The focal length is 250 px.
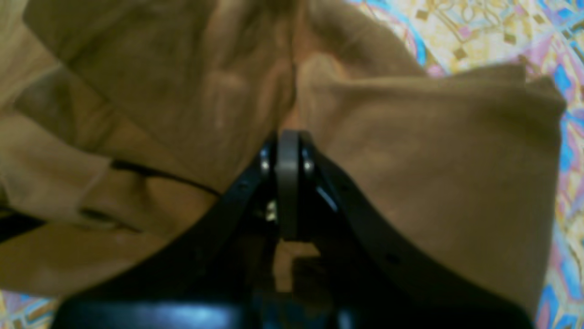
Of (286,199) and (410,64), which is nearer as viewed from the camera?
(286,199)

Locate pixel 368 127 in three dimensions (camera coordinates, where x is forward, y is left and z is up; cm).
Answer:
(11.2, -3.5, 1.7)

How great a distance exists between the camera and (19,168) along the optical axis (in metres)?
0.11

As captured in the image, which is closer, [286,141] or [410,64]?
[286,141]

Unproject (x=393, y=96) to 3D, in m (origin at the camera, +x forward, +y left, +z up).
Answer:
(0.114, -0.047, 0.031)

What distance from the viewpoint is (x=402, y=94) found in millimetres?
114

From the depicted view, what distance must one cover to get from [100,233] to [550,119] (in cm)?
21.6

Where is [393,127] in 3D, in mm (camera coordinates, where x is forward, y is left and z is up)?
(111, -46, 17)

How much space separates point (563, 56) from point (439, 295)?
6.94 inches

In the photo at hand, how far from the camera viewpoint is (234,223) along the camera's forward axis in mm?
67

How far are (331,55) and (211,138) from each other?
0.08 meters

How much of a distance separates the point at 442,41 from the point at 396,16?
0.098ft

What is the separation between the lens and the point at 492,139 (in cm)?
10.9

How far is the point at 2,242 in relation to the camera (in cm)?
11.6

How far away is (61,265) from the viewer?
109 mm

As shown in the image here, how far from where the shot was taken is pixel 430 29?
14.3 cm

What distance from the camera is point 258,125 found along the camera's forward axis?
117 mm

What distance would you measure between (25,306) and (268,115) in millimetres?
139

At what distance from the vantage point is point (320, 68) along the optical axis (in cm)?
12.7

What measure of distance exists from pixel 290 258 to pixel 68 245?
0.10m
